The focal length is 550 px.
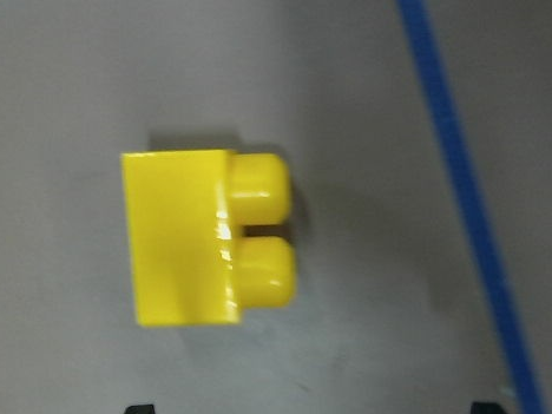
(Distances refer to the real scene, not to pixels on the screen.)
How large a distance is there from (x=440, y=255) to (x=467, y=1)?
10.0 cm

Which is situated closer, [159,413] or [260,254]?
[260,254]

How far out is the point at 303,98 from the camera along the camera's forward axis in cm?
22.1

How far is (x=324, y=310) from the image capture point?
0.23m

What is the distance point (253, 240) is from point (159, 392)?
0.281 feet

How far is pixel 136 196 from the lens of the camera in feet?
0.65

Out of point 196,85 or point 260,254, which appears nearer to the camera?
point 260,254

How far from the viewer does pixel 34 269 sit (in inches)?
9.28

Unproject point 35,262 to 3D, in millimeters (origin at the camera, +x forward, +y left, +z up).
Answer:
(236, 104, -24)

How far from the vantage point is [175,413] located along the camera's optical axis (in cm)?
23.7

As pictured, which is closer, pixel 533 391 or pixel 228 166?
pixel 228 166

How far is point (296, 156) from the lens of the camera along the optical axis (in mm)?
224

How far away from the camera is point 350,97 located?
8.65 inches

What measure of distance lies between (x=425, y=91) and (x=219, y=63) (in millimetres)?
83

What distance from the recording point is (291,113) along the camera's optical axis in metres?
0.22

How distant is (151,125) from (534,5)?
15.8 centimetres

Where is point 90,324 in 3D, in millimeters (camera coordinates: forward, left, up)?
(236, 81, -51)

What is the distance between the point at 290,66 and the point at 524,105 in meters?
0.09

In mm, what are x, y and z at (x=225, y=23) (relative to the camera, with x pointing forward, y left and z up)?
(221, 20, 74)

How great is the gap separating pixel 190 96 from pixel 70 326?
11.2 centimetres

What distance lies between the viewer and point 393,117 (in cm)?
21.9
